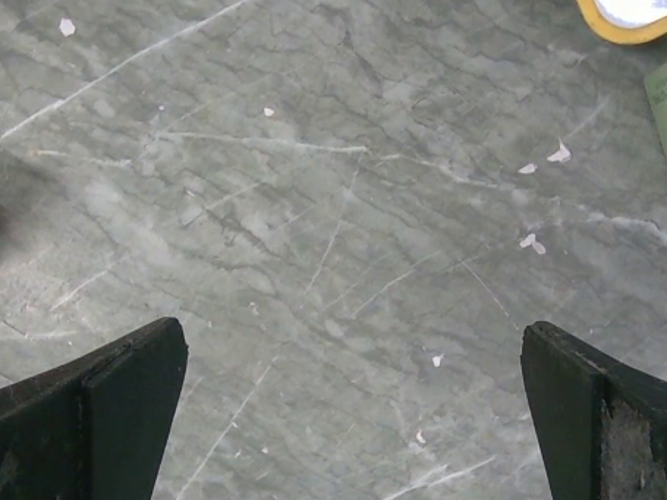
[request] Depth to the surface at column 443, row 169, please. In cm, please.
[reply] 25.5cm.
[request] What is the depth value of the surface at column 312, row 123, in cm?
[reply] 25.9cm.
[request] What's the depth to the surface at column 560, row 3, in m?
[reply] 0.250m.
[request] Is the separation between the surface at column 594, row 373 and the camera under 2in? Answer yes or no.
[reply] No.
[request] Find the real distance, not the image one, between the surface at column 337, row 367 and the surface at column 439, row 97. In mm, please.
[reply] 129mm.
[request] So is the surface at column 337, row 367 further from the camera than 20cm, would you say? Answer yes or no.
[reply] Yes.
